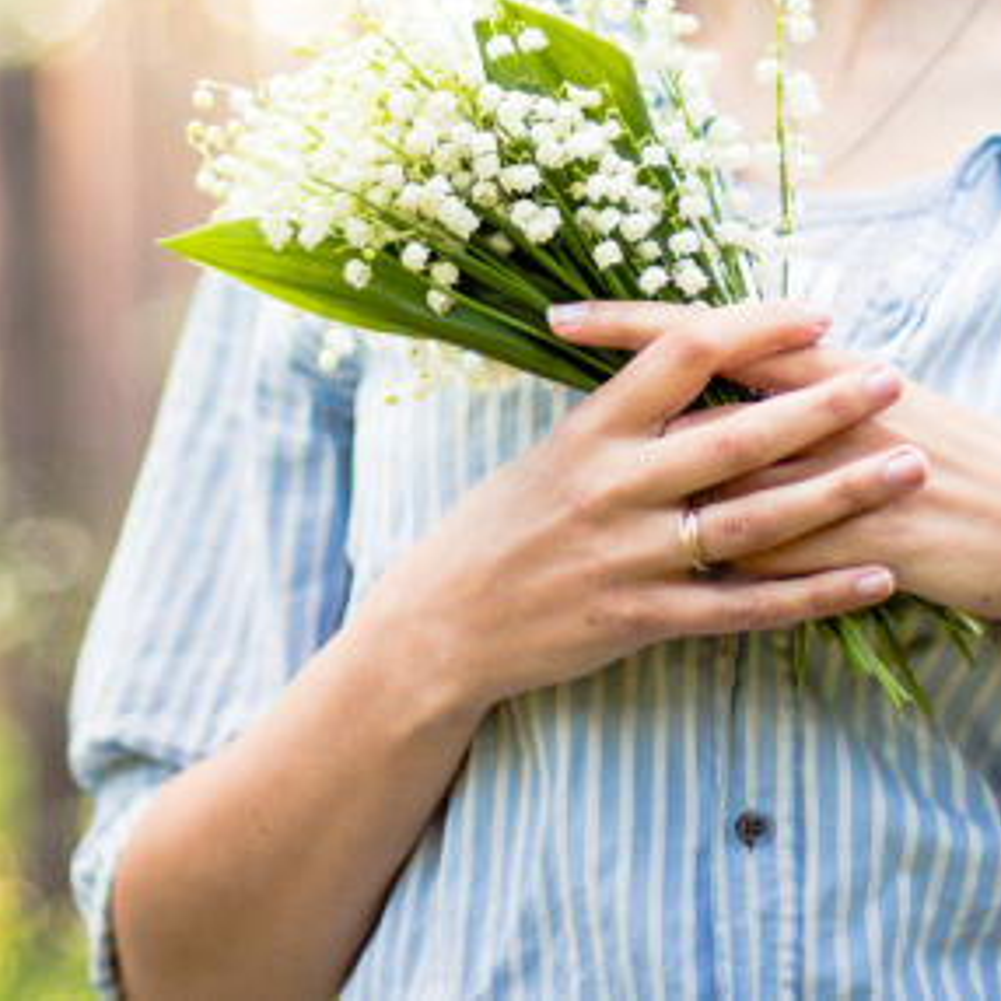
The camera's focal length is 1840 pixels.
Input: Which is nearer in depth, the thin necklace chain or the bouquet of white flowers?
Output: The bouquet of white flowers.
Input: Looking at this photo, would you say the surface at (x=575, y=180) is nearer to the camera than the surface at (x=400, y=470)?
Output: Yes.
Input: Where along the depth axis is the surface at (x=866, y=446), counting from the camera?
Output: 49.8 centimetres.
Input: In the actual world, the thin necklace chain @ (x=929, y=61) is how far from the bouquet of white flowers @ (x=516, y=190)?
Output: 20.4 centimetres.
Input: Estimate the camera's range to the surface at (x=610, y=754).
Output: 53.6 centimetres.
